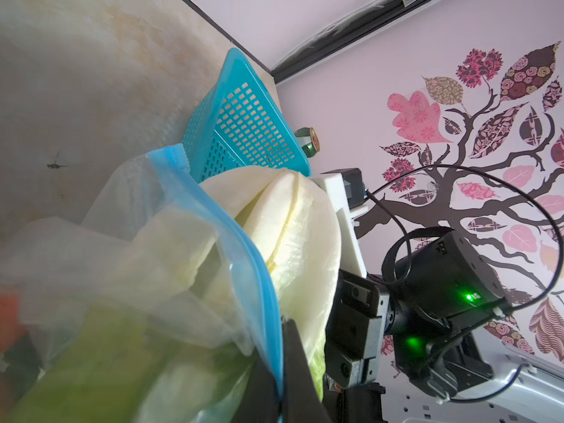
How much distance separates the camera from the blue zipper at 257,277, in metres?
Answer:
Approximately 0.084 metres.
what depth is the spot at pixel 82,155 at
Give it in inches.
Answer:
About 8.5 inches.
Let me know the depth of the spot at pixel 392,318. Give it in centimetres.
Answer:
22.4 centimetres or so.
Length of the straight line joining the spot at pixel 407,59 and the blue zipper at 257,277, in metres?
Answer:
That's roughly 0.742 metres.
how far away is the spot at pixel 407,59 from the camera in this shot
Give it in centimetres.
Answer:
I'd say 61.2 centimetres.
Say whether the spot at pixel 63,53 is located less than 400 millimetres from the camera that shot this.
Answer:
Yes.
